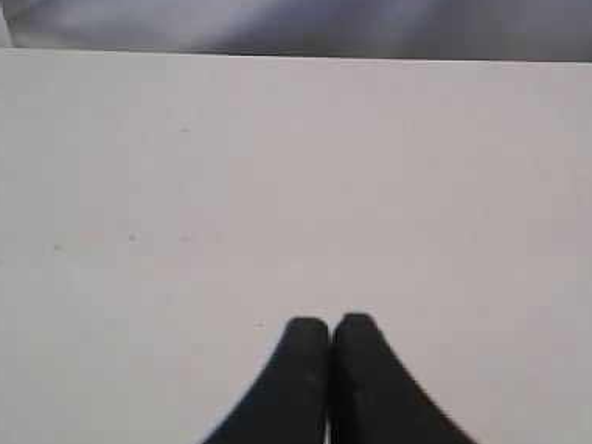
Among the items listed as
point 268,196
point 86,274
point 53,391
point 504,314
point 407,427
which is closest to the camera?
point 407,427

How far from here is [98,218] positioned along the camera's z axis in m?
0.48

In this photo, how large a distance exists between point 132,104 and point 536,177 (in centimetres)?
31.6

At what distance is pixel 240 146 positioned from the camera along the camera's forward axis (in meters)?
0.56

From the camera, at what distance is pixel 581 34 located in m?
0.86

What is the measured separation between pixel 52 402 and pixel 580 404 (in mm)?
243

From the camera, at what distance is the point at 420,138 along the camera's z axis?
564 mm

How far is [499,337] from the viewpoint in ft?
1.28

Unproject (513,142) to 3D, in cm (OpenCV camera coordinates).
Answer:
(16.2, -5.9, 56.1)

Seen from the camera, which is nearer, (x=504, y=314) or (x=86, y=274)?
(x=504, y=314)

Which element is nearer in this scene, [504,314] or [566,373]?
[566,373]

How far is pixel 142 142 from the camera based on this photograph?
1.843 feet

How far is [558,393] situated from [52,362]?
24.2 cm

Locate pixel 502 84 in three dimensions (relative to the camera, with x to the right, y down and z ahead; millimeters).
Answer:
(177, -118, 645)

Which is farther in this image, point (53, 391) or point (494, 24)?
point (494, 24)

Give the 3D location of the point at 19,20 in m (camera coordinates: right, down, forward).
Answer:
(-0.311, -0.227, 0.874)

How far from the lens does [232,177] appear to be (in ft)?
1.70

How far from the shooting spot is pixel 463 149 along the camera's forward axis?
0.55 m

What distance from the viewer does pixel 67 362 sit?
0.38 metres

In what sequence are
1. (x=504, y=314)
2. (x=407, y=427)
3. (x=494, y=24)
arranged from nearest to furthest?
(x=407, y=427)
(x=504, y=314)
(x=494, y=24)

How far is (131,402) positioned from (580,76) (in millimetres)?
489

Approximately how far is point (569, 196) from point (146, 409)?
0.30 m

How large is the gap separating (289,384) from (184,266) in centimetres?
35.2
